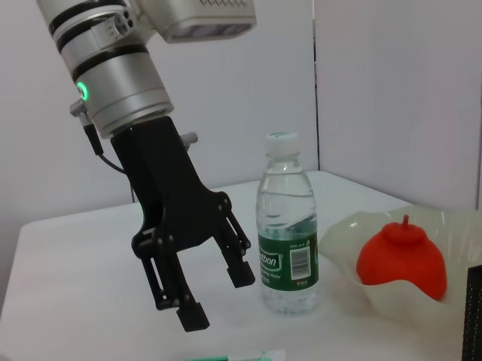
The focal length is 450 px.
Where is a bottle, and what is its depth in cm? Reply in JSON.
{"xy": [287, 203], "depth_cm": 42.6}
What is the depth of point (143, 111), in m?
0.311
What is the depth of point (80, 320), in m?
0.474
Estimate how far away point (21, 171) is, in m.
0.783
